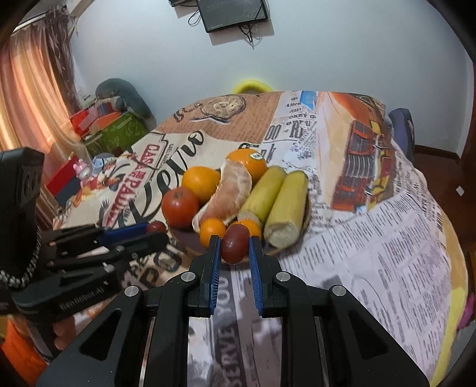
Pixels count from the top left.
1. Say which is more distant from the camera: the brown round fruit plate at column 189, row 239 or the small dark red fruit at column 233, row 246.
the brown round fruit plate
